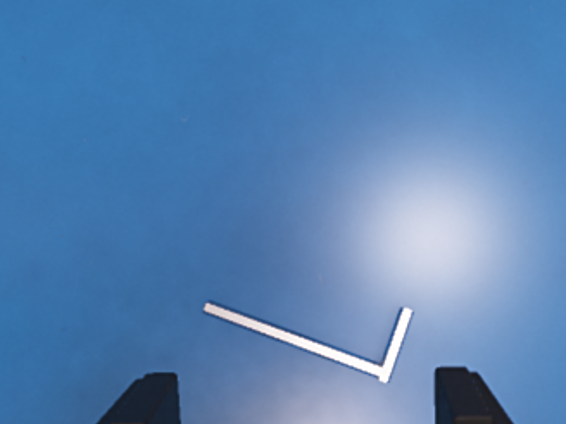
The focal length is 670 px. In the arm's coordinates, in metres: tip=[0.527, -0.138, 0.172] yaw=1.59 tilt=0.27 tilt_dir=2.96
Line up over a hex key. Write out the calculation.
Hex key: at (316, 345)
Going straight down, the gripper lands at: (306, 350)
Offset right in the picture ≈ 0.004 m
Offset up in the picture ≈ 0.002 m
Picture right, in the arm's axes = (cos(yaw), sin(yaw)) = (cos(1.59), sin(1.59)) = (-0.019, 1.000)
Picture up, in the arm's axes = (-sin(yaw), cos(yaw)) = (-1.000, -0.019)
Move = offset right × picture right + offset up × picture up = 0.004 × (-0.019, 1.000) + 0.002 × (-1.000, -0.019) = (-0.002, 0.004) m
Target = tip + move = (0.527, -0.138) + (-0.002, 0.004) = (0.525, -0.134) m
Length of the move = √((-0.002)² + 0.004²) = 0.004 m
Already lined up (within 0.02 m)? 0.004 < 0.02, so yes
